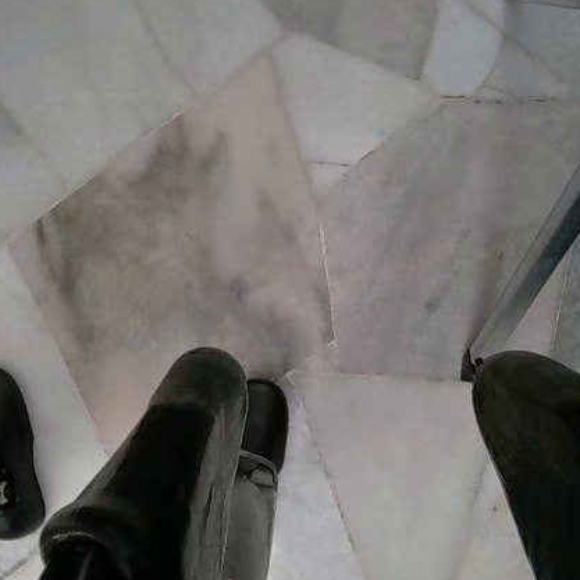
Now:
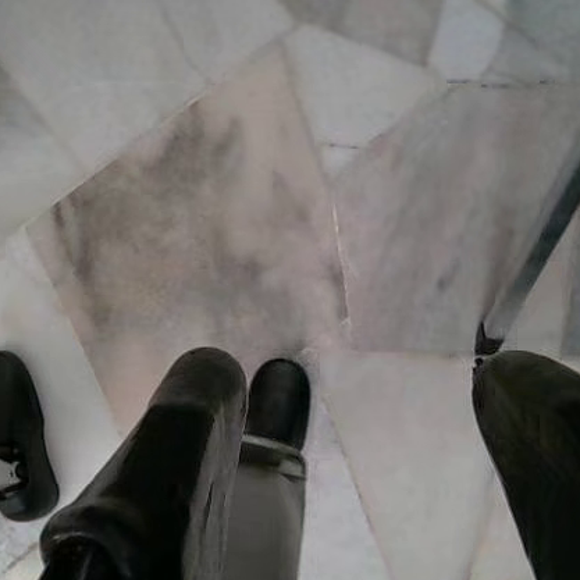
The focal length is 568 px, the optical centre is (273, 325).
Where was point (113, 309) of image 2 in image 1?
[97, 328]
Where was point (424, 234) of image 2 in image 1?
[413, 256]
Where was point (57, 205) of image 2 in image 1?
[40, 220]
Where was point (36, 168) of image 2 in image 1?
[17, 183]
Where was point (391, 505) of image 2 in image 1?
[374, 525]
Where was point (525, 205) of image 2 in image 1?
[516, 227]
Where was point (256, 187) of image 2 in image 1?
[243, 205]
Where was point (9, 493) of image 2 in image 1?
out of view
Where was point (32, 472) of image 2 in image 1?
[20, 492]
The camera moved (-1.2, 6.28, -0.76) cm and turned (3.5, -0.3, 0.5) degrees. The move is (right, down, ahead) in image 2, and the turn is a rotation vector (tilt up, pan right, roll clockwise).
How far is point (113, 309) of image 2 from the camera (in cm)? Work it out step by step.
In image 1: (97, 328)
Lens distortion: small
Without the rotation = (97, 328) rotated by (-3.5, 0.3, -0.5) degrees = (100, 364)
Parallax in y = 364 - 309 = 55 px
Pixels from centre = 364 - 325 = 39 px
Depth = (focal length × move down - pixels from centre × move ahead) / parallax = (568 × 6.28 - 39 × (-0.76)) / 55 = (3567.04 - (-29.64)) / 55 = 3596.68 / 55 = 65.4 cm
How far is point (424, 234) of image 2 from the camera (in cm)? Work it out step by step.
In image 1: (413, 256)
Lens distortion: small
Without the rotation = (413, 256) rotated by (-3.5, 0.3, -0.5) degrees = (415, 290)
Parallax in y = 290 - 234 = 56 px
Pixels from centre = 290 - 325 = -35 px
Depth = (focal length × move down - pixels from centre × move ahead) / parallax = (568 × 6.28 - (-35) × (-0.76)) / 56 = (3567.04 - 26.6) / 56 = 3540.44 / 56 = 63.2 cm
